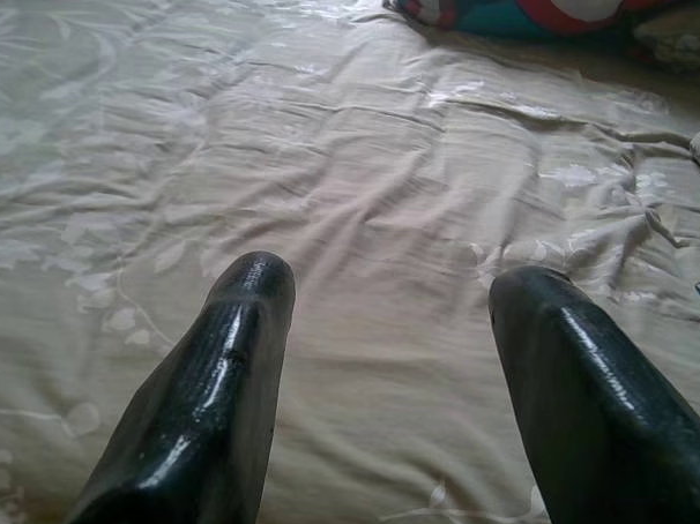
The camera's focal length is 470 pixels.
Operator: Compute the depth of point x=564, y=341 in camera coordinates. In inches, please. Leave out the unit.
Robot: 2.8
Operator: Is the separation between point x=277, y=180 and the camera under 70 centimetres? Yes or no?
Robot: yes
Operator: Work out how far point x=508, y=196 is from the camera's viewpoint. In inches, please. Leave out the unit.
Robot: 21.0
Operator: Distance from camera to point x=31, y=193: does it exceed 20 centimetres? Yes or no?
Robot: yes
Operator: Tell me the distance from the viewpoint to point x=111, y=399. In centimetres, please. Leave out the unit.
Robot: 29.9
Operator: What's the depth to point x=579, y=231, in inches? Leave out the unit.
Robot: 19.9
